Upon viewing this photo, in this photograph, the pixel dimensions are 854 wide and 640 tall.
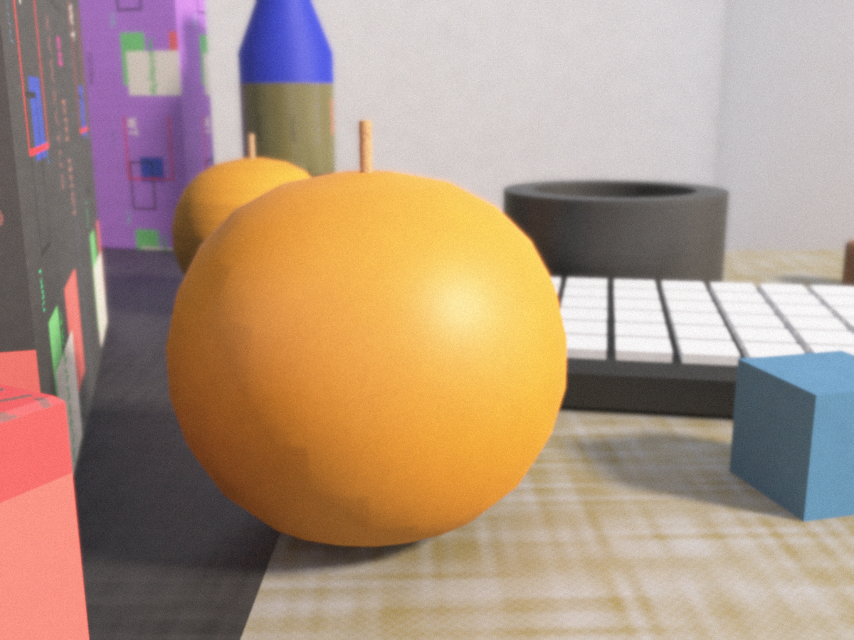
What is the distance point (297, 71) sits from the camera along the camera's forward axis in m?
0.49

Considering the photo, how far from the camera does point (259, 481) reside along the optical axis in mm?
163

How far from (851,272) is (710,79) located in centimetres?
355.8

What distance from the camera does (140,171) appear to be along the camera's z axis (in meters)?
0.55

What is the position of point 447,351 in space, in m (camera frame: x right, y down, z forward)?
(0.003, 0.005, 0.156)

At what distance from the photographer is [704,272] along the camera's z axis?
0.40 metres

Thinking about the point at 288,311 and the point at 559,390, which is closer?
the point at 288,311

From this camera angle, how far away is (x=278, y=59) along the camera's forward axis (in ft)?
1.59

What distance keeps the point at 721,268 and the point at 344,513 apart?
299 mm

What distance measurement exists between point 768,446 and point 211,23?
120.66 inches

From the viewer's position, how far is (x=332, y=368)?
153mm

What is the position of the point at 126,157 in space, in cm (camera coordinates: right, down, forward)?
(-18.0, -9.7, 55.2)

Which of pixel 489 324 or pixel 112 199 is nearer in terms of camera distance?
pixel 489 324

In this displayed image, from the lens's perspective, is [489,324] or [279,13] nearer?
[489,324]

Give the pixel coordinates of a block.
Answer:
(797,432)

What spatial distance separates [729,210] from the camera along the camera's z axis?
376.7cm

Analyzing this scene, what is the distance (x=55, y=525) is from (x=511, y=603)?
93 millimetres

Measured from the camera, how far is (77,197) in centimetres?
28.2
